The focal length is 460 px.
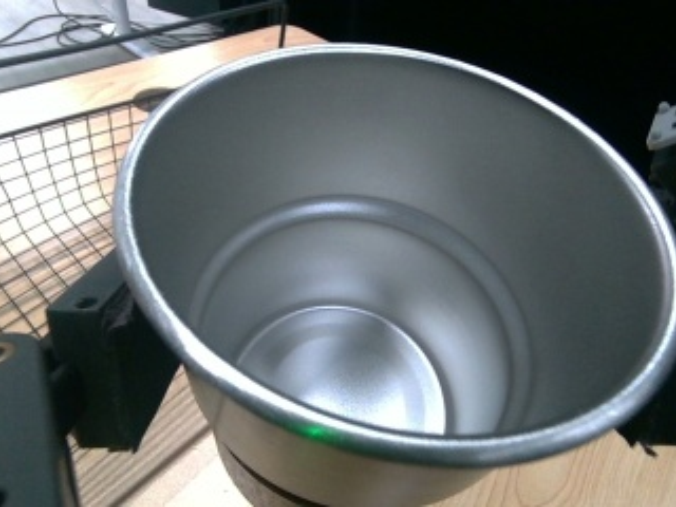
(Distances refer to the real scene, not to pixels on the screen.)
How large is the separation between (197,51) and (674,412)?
55.4 centimetres

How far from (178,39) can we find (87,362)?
232.1cm

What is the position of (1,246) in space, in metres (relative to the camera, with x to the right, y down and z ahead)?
(-0.215, -0.005, 0.291)

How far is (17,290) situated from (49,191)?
0.309ft

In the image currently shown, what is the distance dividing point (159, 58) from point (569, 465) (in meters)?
0.518

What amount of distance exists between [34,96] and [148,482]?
0.375m

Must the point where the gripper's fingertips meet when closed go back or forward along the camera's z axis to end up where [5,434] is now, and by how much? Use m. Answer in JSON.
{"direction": "back", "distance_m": 0.059}

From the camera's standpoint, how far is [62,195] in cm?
29.9

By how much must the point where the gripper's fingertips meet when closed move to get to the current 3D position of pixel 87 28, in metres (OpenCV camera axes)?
(-1.089, -0.973, 1.853)

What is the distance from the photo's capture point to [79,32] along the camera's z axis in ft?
6.337

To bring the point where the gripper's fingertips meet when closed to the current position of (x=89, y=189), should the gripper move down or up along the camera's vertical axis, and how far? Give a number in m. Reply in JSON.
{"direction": "up", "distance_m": 0.050}

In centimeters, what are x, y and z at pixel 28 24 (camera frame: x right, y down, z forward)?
(-130.5, -96.8, 192.1)

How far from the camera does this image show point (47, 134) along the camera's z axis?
1.235 feet

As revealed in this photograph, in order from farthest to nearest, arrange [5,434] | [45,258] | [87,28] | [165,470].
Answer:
[87,28] → [45,258] → [165,470] → [5,434]

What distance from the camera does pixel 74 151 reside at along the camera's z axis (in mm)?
366

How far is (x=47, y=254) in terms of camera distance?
0.955ft

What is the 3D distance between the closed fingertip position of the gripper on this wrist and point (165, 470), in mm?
164

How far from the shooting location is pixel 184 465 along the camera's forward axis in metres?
0.212

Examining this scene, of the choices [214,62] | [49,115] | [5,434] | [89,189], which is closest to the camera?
[5,434]

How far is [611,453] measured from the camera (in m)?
0.243

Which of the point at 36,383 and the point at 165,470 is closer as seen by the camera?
the point at 36,383

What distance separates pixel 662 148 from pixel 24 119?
1.550 ft

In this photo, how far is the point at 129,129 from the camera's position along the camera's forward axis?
1.296 feet

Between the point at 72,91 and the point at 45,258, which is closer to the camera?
the point at 45,258

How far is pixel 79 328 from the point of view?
0.219 ft

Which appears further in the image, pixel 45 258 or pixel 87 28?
pixel 87 28

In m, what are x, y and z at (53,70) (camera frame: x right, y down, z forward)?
(-1.077, -0.693, 1.727)
